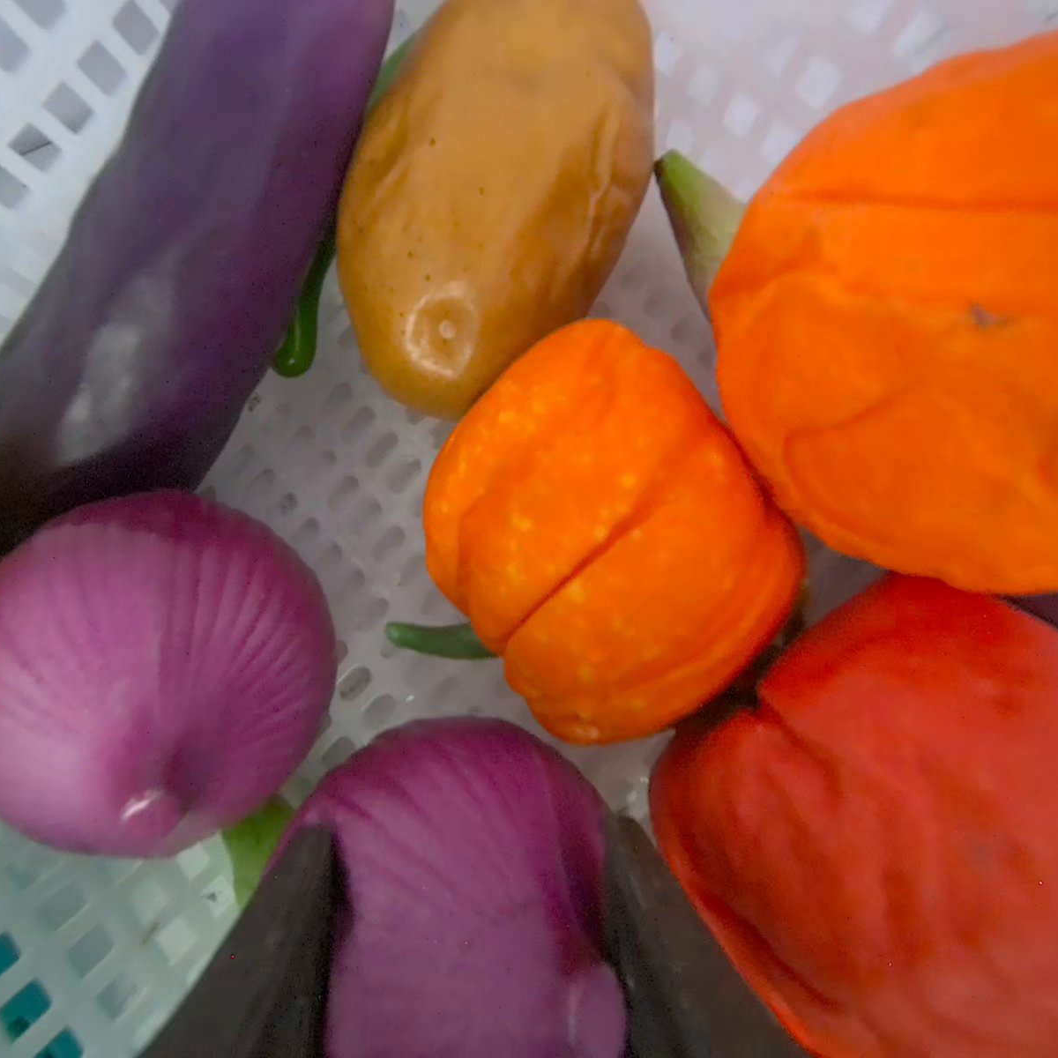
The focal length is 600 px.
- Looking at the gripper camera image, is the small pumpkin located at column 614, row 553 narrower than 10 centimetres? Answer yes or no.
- yes
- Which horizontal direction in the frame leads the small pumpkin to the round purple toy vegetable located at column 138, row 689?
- left
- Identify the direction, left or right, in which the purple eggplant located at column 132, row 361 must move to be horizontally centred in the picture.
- right
